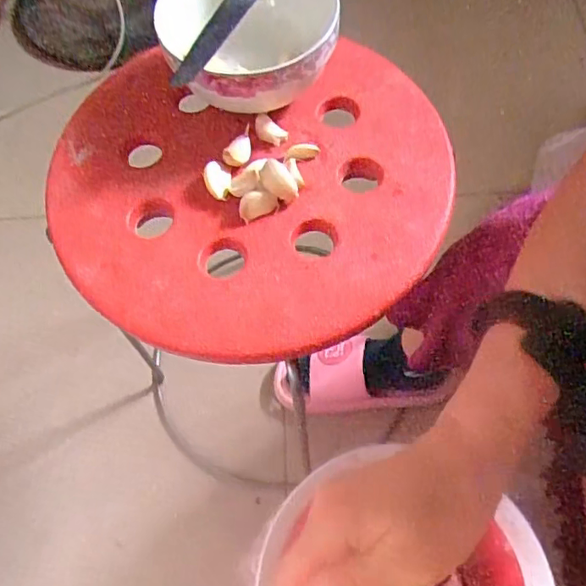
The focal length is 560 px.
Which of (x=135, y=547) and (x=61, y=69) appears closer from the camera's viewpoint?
(x=135, y=547)

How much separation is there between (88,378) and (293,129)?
0.53 meters

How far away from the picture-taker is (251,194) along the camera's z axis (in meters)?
0.39

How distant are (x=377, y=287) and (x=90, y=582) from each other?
2.097ft

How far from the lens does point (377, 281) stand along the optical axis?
0.37m

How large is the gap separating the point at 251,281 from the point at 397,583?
202mm

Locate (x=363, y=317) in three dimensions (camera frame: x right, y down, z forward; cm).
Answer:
(4.6, 1.6, 36.1)

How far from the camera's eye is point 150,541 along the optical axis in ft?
2.53

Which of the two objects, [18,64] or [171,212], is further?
[18,64]

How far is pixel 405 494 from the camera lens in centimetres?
26.1

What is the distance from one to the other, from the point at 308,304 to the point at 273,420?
1.453 feet

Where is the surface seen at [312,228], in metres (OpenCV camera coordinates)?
(0.013, -0.046, 0.396)

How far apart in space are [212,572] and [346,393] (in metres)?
0.30

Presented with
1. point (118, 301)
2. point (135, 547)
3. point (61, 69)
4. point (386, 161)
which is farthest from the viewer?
point (61, 69)

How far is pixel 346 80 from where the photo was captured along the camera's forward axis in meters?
0.46

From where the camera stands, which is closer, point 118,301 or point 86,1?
point 118,301

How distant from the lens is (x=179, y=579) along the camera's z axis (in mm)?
756

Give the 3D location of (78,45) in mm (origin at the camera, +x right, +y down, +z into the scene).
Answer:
(-406, -468, 1058)

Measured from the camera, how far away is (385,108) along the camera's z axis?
455 mm

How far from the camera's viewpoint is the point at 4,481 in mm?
803

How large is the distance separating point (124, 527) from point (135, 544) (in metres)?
0.03

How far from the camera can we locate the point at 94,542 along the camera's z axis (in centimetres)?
77.2

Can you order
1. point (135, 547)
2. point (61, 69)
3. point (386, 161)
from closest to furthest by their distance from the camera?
1. point (386, 161)
2. point (135, 547)
3. point (61, 69)
